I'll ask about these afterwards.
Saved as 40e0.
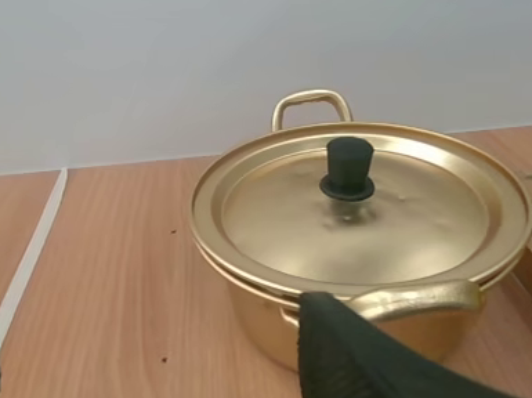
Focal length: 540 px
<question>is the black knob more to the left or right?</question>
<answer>Right.</answer>
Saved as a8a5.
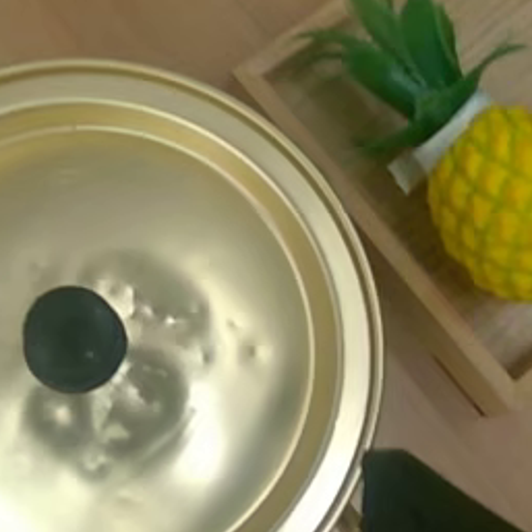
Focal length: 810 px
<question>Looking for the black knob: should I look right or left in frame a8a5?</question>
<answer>Left.</answer>
